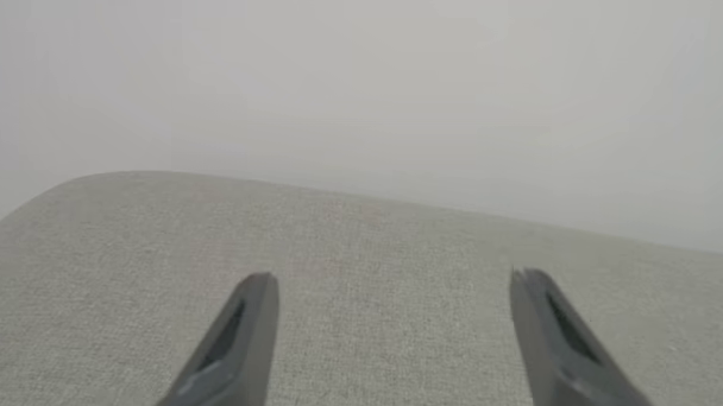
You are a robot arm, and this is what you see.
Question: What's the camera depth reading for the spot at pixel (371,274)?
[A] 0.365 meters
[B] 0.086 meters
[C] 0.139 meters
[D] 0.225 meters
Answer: [A]

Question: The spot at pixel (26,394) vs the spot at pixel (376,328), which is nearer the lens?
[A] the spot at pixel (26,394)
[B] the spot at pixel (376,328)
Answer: [A]

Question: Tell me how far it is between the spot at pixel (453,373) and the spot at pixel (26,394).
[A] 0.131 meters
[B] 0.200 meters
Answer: [B]

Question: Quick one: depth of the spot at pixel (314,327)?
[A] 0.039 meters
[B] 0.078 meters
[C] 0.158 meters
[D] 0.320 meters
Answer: [D]

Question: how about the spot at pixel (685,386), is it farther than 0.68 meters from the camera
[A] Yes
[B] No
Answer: [B]

